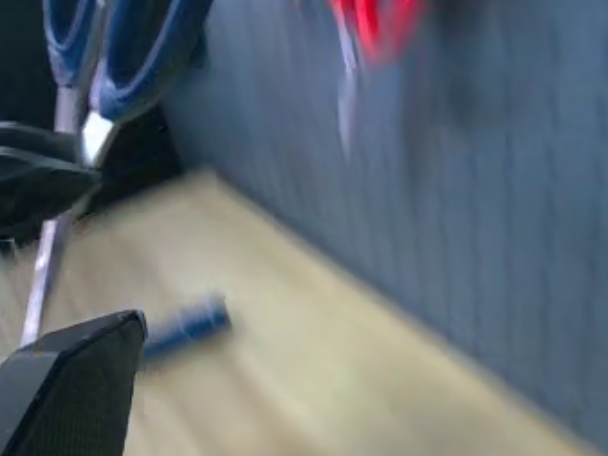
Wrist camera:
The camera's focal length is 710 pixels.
depth of the point at (208, 200) relative to the point at (94, 373), how much more
(in centimetres) A rough figure will do. Just the number.
Answer:
58
Say how far the point at (246, 323) is from the point at (367, 199). (in centimetres) A rough figure will do. Just the number.
Answer:
12
Need the closer of the point at (497, 433) and the point at (367, 199) to the camera.
Answer:
point at (497, 433)
Depth check: which is nearer the camera, the point at (246, 323) or the point at (379, 114)?
Answer:
point at (379, 114)
